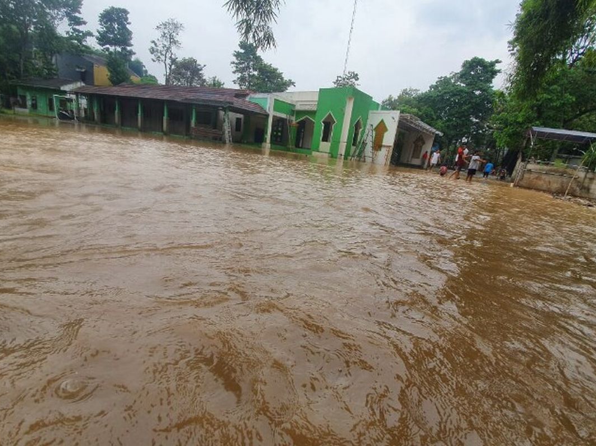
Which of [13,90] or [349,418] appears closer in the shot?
[349,418]

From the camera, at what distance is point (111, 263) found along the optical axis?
2148 millimetres

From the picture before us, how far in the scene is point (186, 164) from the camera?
7.41m

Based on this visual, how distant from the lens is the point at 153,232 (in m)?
2.80

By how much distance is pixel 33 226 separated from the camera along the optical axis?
259 centimetres

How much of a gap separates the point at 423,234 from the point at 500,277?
1.18 m

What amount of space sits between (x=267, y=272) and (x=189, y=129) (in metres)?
22.4

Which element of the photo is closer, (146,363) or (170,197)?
(146,363)

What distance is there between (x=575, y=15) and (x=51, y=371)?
7380 mm

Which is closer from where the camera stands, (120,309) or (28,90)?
(120,309)

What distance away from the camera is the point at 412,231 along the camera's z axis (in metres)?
4.05

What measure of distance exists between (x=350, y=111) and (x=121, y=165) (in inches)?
630

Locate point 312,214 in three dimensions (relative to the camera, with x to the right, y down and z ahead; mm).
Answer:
(192, -109, 4171)

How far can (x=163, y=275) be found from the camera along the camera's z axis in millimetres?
2078

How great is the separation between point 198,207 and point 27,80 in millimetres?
37061

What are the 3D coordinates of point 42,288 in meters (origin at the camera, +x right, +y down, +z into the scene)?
(-1.42, 0.36, 1.75)

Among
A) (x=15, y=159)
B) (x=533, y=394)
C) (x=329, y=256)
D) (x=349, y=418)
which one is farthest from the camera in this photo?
(x=15, y=159)

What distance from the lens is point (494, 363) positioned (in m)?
1.61

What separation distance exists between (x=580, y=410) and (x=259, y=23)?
5.73 metres

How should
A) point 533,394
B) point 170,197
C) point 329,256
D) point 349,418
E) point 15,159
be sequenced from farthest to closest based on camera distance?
point 15,159 > point 170,197 > point 329,256 > point 533,394 > point 349,418

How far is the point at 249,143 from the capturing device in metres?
23.3

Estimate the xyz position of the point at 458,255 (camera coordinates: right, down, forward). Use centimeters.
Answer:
(169, 34, 329)

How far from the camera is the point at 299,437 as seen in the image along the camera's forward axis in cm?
108
